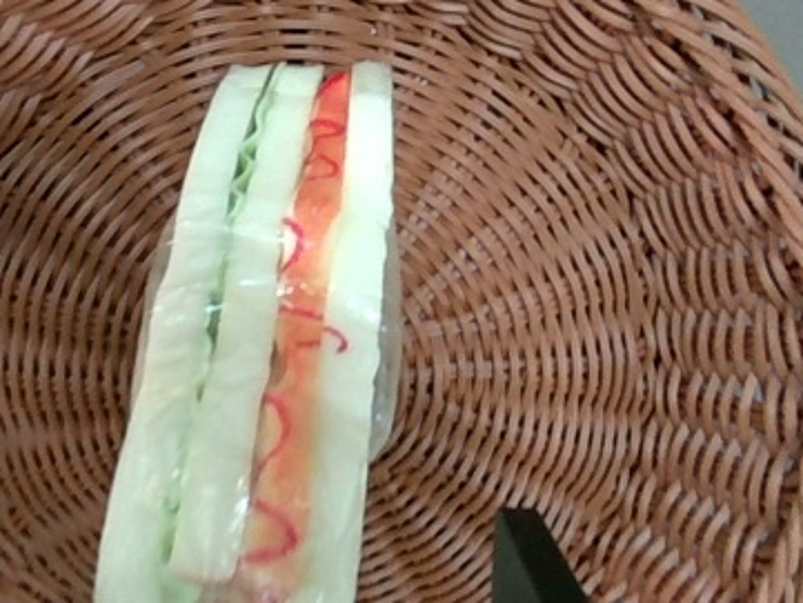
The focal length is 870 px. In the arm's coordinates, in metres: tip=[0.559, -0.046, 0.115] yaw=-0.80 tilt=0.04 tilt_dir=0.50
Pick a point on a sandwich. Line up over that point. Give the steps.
Sandwich: pixel (256, 414)
Where the gripper would land: (246, 521)
Gap right in the picture: about 0.002 m
Gap up in the picture: about 0.018 m
Picture right, in the arm's axes = (cos(yaw), sin(yaw)) = (cos(-0.80), sin(-0.80)) = (0.697, -0.717)
Picture up, in the arm's axes = (-sin(yaw), cos(yaw)) = (0.717, 0.697)
Move = gap right * picture right + gap up * picture up = 0.002 * (0.697, -0.717) + 0.018 * (0.717, 0.697) = (0.014, 0.011) m
Target = tip + move = (0.559, -0.046) + (0.014, 0.011) = (0.573, -0.035) m
Distance to move = sqrt(0.014^2 + 0.011^2) = 0.018 m
Already lined up (within 0.02 m)? 0.018 < 0.02, so yes
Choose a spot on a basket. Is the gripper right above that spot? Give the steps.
Basket: pixel (639, 256)
Where the gripper would land: (246, 521)
Gap right in the picture: about 0.115 m
Gap up in the picture: about 0.035 m
Picture right, in the arm's axes = (cos(yaw), sin(yaw)) = (cos(-0.80), sin(-0.80)) = (0.697, -0.717)
Picture up, in the arm's axes = (-sin(yaw), cos(yaw)) = (0.717, 0.697)
Move = gap right * picture right + gap up * picture up = 0.115 * (0.697, -0.717) + 0.035 * (0.717, 0.697) = (0.105, -0.058) m
Target = tip + move = (0.559, -0.046) + (0.105, -0.058) = (0.664, -0.104) m
Distance to move = sqrt(0.105^2 + (-0.058)^2) = 0.120 m
Lined up (within 0.02 m)? 0.120 >= 0.02, so no
